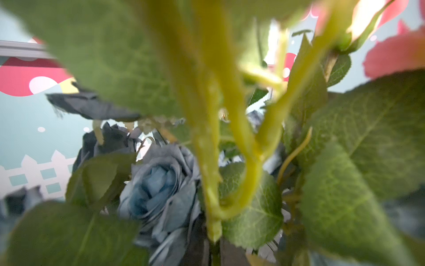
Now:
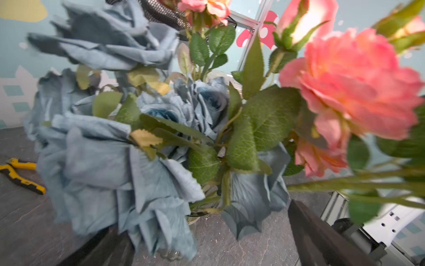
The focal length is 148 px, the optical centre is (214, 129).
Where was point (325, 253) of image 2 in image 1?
on the gripper
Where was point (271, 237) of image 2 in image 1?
out of view
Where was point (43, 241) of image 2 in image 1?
out of view
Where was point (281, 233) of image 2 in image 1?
out of view
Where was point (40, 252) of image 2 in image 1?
out of view
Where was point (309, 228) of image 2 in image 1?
on the gripper
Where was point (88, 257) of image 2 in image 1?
on the gripper
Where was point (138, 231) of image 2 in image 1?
moved
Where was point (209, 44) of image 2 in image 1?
hidden
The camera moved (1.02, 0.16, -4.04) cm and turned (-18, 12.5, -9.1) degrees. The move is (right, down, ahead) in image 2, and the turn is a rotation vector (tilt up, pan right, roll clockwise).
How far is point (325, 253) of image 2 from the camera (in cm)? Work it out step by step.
Match in image 1: it moves with the camera, so can't triangulate
Depth by eye ≈ 6.2 cm
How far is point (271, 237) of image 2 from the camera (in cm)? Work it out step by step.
Match in image 1: out of view, so can't triangulate
Depth by eye ≈ 42.9 cm
